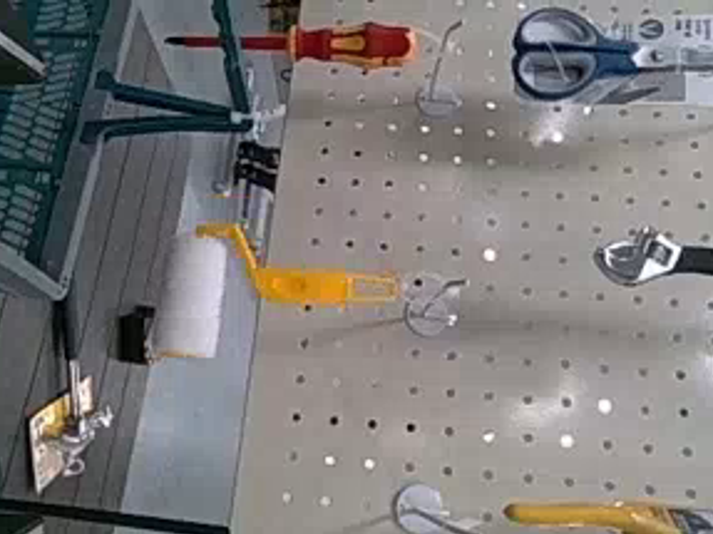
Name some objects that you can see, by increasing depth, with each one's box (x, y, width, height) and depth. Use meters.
yellow paint roller: [196, 224, 204, 81]; 0.354 m
red screwdriver: [166, 22, 251, 48]; 0.414 m
white pegboard hook: [405, 276, 62, 62]; 0.429 m
white pegboard hook: [415, 20, 50, 97]; 0.485 m
black handled metal tool: [50, 293, 62, 184]; 0.688 m

